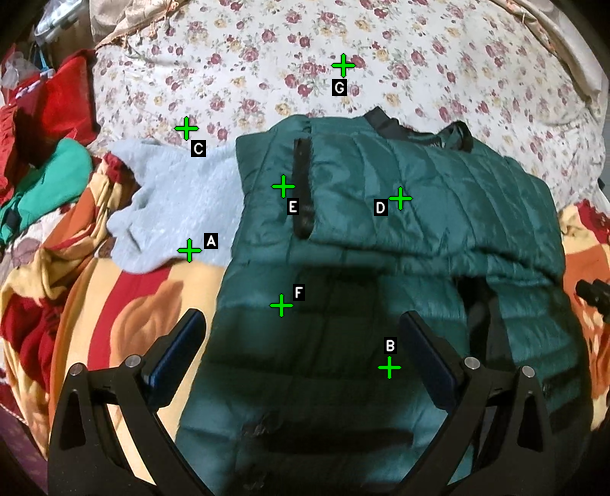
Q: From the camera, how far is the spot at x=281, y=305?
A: 17.1 centimetres.
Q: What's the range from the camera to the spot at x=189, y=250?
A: 20.9 centimetres.
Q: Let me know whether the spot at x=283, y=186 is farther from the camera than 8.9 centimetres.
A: Yes.
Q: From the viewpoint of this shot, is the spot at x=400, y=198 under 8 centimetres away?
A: No.
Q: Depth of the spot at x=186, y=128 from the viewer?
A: 34.1 centimetres.
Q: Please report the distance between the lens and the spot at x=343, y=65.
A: 28.4 centimetres.
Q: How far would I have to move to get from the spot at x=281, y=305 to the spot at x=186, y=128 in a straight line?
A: 36.1 centimetres.
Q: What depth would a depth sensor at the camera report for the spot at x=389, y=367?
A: 14.0 centimetres.
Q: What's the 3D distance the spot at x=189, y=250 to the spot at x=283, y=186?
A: 10.9 centimetres.
